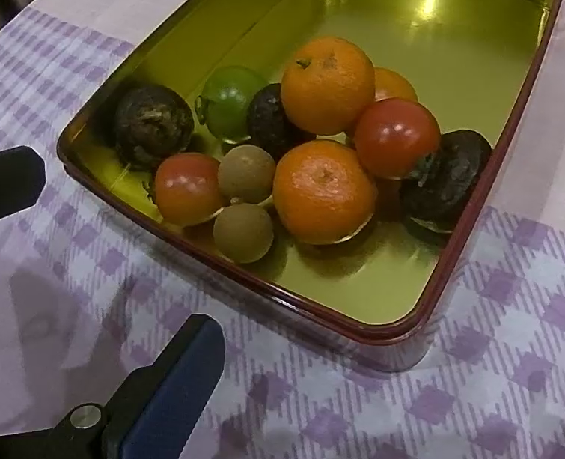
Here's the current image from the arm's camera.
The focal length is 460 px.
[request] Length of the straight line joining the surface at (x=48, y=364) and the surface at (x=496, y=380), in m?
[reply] That's roughly 0.199 m.
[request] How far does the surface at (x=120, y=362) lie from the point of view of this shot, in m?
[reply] Approximately 0.189 m.
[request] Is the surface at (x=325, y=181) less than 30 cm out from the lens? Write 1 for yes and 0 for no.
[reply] 1
